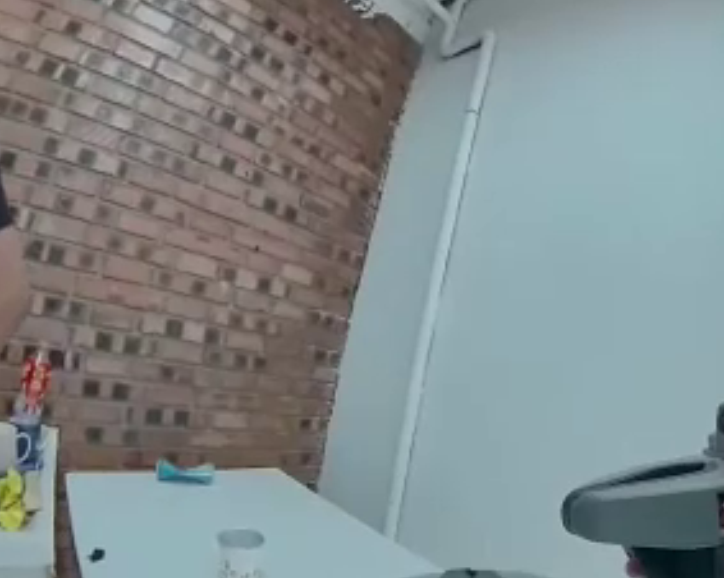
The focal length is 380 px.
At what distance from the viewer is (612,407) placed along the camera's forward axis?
2.173 feet

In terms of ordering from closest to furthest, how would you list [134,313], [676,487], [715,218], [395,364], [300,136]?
[676,487] → [715,218] → [134,313] → [395,364] → [300,136]

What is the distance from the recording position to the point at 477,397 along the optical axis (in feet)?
3.06

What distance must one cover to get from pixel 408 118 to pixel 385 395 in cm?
107.9

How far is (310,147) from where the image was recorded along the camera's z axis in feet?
4.43

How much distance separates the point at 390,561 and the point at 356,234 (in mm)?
1099

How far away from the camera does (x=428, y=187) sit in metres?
1.33

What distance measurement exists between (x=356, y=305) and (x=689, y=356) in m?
1.08

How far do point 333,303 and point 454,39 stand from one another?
117.0cm

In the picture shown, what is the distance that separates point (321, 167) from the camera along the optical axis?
1371 mm

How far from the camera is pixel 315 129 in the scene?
4.453 ft

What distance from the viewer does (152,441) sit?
1026 mm

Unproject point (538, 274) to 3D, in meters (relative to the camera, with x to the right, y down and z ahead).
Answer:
(0.431, -0.049, 0.905)

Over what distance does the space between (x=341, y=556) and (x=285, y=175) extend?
1104mm

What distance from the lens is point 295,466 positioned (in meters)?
1.29

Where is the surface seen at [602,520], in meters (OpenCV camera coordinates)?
(0.117, 0.113, 0.143)

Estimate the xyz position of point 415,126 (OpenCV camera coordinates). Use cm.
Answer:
(18.3, -62.9, 149.5)

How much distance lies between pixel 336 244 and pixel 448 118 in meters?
0.60

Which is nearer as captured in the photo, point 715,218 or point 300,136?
point 715,218

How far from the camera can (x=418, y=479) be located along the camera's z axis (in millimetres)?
996

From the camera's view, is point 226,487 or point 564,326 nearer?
point 564,326

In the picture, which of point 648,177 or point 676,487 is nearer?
point 676,487

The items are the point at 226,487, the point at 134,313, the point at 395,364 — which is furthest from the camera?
the point at 395,364
